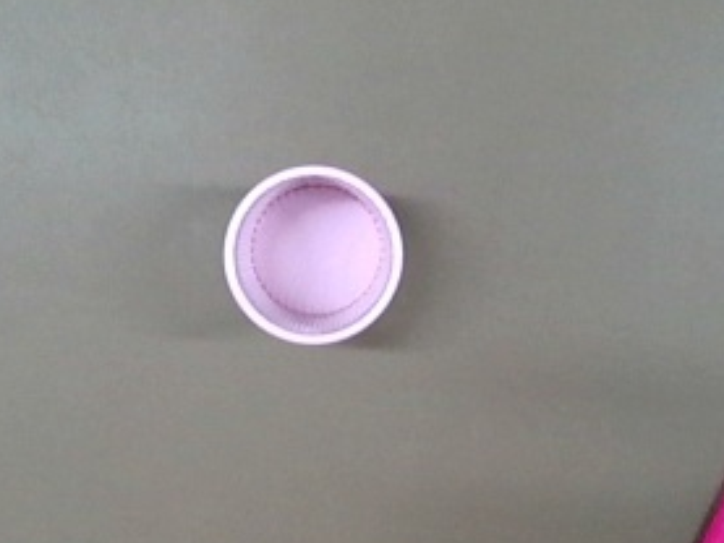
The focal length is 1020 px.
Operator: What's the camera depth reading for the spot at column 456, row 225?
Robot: 61.6 centimeters
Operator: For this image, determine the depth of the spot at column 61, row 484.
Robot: 61.7 centimeters
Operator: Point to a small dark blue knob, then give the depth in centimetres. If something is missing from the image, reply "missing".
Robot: missing
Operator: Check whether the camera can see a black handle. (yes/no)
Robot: no
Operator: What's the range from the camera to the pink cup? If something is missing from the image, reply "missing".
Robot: 60.6 centimeters
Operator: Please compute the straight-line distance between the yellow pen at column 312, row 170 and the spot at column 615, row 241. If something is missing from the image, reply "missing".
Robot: missing
